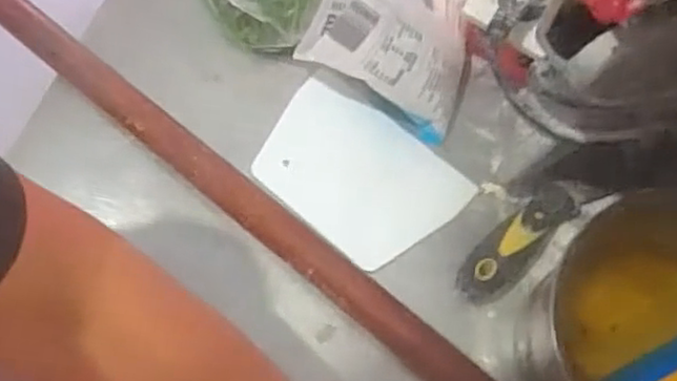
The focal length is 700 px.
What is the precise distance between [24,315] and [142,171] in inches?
9.04

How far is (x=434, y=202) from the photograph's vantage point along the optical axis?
53.0 centimetres

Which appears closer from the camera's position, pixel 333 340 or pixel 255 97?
pixel 333 340

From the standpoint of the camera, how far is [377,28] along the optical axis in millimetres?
476

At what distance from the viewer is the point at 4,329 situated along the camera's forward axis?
0.300 m

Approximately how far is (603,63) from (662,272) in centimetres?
19.0

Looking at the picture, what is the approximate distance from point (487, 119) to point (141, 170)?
0.264 m

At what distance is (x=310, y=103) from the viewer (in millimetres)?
553

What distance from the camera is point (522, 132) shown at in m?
0.479

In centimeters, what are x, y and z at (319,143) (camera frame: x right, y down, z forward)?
(-1.6, -3.6, 54.3)

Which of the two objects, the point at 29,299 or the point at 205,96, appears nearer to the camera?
the point at 29,299

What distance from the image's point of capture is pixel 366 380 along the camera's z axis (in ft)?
1.586

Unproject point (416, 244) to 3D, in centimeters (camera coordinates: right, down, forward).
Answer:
(5.6, 3.9, 51.4)

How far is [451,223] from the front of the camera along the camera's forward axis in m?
0.523

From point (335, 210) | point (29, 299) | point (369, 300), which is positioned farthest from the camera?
point (335, 210)

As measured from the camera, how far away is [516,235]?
494 mm

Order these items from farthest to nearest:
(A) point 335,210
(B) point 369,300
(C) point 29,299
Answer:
(A) point 335,210 → (B) point 369,300 → (C) point 29,299

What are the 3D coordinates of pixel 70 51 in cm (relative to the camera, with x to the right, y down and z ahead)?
(-20.4, -10.6, 52.3)

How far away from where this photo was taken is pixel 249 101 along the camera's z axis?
0.558 metres

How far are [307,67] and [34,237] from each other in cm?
30.5

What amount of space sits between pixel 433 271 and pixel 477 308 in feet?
0.128

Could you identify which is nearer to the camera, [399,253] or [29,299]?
[29,299]

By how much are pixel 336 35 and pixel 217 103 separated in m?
0.129
